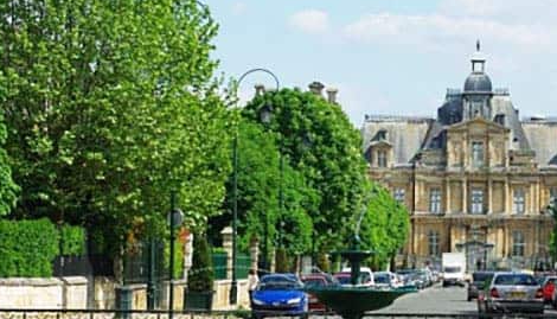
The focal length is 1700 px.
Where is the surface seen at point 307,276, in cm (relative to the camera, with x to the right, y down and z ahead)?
(108, 437, 6341)

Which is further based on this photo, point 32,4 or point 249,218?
point 249,218

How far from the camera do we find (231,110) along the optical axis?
193 ft

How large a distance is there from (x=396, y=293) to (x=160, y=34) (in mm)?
33145

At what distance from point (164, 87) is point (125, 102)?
7.20 feet

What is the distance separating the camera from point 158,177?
169ft

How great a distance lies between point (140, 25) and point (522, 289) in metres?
14.8

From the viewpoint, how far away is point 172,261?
54.3 metres

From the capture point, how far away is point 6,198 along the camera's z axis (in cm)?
4763

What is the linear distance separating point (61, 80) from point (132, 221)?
5.48 m

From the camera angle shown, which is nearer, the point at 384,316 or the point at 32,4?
the point at 384,316

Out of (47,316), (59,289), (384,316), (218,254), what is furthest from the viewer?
(218,254)

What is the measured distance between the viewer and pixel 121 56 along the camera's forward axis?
50299 mm

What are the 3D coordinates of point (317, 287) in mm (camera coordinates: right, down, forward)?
(443, 1476, 19626)

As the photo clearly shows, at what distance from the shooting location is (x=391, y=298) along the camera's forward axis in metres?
19.7

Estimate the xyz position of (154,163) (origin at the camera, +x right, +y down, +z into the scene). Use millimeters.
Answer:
(-3656, 108, 50781)

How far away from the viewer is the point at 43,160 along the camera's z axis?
50.9 meters

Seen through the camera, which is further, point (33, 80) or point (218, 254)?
point (218, 254)

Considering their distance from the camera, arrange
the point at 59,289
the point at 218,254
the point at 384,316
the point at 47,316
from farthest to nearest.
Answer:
the point at 218,254
the point at 59,289
the point at 47,316
the point at 384,316

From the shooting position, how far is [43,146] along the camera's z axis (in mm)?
49636

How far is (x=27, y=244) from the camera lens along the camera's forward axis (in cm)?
4729

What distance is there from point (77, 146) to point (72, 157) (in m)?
0.50

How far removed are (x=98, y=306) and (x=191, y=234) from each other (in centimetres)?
1714
